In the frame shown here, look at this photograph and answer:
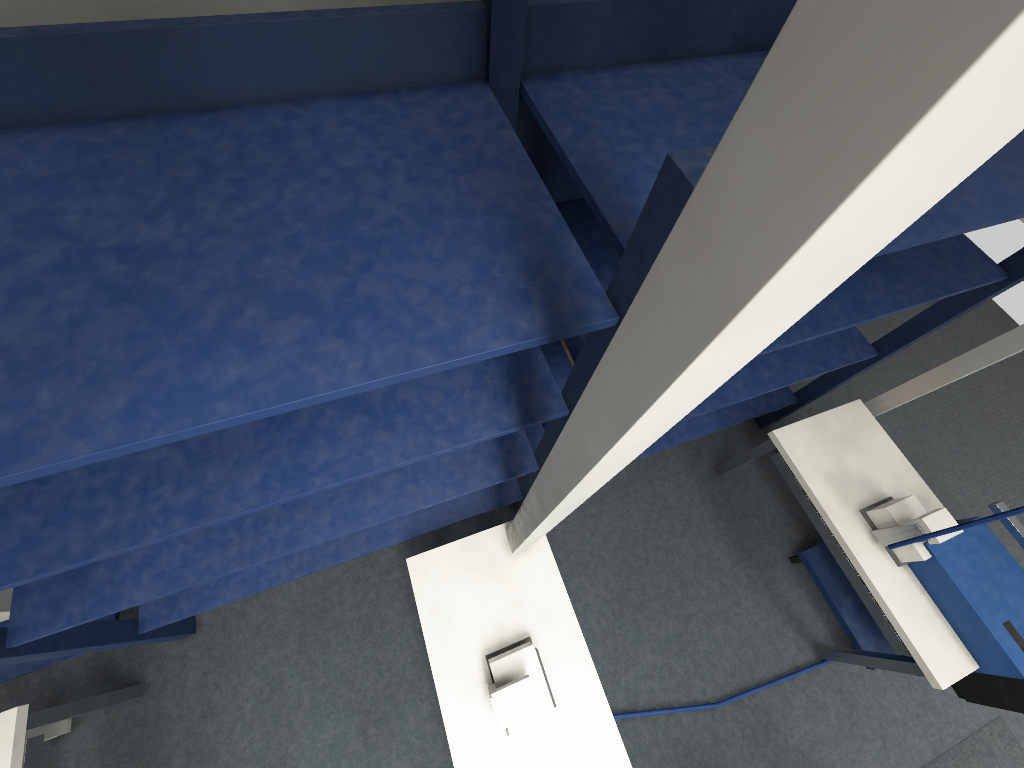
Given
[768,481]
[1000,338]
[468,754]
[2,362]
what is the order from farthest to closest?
[768,481], [1000,338], [468,754], [2,362]

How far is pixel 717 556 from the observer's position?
9.454 feet

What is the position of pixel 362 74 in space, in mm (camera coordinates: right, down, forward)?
(-402, -832, 1119)

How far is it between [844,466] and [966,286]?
3.660ft

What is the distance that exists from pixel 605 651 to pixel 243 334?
2.716 meters

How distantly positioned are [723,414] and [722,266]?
112.23 inches

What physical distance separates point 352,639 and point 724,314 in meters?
2.888

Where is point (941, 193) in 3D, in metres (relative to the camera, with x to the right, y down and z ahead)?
(0.266, -0.118, 0.258)

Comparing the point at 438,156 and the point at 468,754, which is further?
the point at 468,754

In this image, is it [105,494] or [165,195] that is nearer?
[165,195]

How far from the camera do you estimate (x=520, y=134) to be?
143.0 cm

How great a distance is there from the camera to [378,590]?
2.607m

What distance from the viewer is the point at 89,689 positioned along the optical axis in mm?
2270

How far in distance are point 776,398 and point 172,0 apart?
362.5 cm

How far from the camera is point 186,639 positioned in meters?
2.408

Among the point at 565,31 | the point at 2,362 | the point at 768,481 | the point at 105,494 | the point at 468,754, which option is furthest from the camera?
the point at 768,481

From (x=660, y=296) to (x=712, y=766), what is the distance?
313.8 centimetres

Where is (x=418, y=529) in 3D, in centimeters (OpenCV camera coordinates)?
(-52.5, 81.7, 234.0)

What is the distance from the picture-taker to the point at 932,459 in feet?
11.079

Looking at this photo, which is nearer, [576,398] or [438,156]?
[438,156]

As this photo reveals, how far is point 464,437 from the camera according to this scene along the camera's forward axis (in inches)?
49.13

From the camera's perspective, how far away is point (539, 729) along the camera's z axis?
1.742 m

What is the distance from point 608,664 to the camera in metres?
2.535
